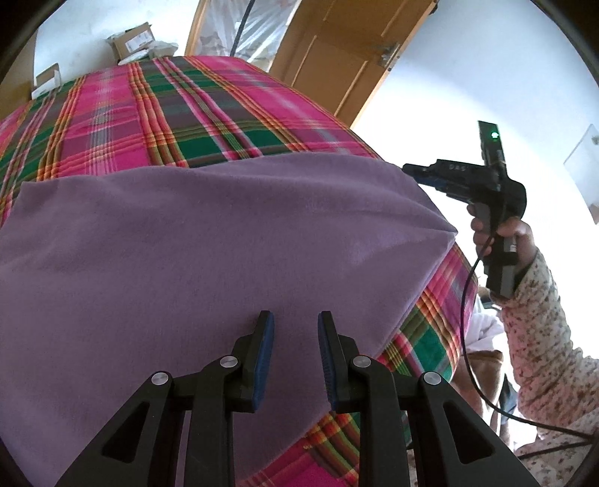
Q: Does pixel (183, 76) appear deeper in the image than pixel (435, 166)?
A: Yes.
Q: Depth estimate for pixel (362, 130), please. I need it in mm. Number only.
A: 1381
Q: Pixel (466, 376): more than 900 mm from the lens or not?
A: No.
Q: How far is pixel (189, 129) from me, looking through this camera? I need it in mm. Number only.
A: 201
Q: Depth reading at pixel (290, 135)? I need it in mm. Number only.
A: 257
